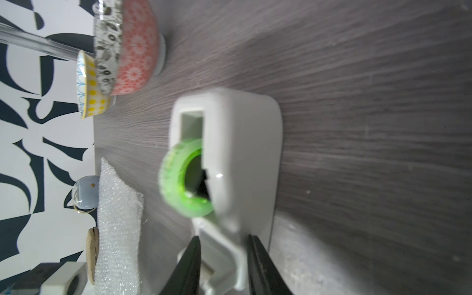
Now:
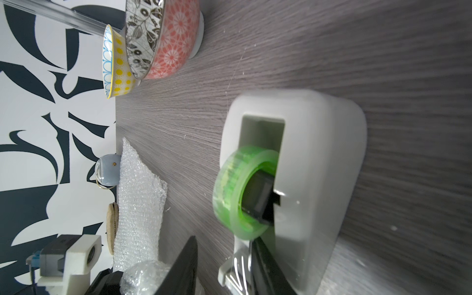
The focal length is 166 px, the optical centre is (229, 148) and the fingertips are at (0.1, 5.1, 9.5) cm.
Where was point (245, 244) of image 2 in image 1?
[199, 225]
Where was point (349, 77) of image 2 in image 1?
[267, 78]
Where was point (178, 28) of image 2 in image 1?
[137, 49]
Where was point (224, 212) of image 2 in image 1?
[168, 195]
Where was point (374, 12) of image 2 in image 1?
[276, 29]
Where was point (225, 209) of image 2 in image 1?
[168, 192]
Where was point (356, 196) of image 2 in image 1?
[283, 172]
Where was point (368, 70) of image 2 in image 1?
[278, 72]
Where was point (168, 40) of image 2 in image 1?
[129, 60]
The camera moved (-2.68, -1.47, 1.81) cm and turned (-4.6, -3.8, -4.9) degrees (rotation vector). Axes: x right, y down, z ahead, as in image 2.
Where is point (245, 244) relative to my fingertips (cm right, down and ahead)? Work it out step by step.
Same point in image 1: (199, 225)
Lens distortion: small
Without the rotation = (199, 225) rotated by (4.6, 3.8, 4.9) degrees = (205, 206)
Disparity in x = 205 - 245 = -40 px
Pixels from centre = 205 - 229 = -24 px
Depth = (focal length * move right - pixels from centre * move ahead) / disparity = (166 * (-2.68) - (-24) * 1.81) / (-40) = (-444.88 - (-43.44)) / (-40) = -401.44 / (-40) = 10.0 cm
Right of the camera: about 1.0 cm
Down from the camera: about 5.3 cm
From the fingertips = (right, down, depth) - fingertips = (1.0, 5.3, 10.0) - (0.1, 5.1, 9.5) = (0.9, 0.2, 0.5) cm
Would the fingertips close on that exact spot? yes
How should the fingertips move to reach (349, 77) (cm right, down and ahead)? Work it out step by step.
Same point in image 1: (267, 78)
Lens distortion: small
Without the rotation = (267, 78) rotated by (4.6, 3.8, 4.9) degrees = (287, 64)
Disparity in x = 287 - 349 = -62 px
Pixels from centre = 287 - 229 = 58 px
Depth = (focal length * move right - pixels from centre * move ahead) / disparity = (166 * (-2.68) - 58 * 1.81) / (-62) = (-444.88 - 104.98) / (-62) = -549.86 / (-62) = 8.9 cm
Right of the camera: about 6.5 cm
Down from the camera: about -3.6 cm
From the fingertips = (right, down, depth) - fingertips = (6.5, -3.6, 8.9) - (0.1, 5.1, 9.5) = (6.4, -8.7, -0.6) cm
Would the fingertips close on that exact spot? no
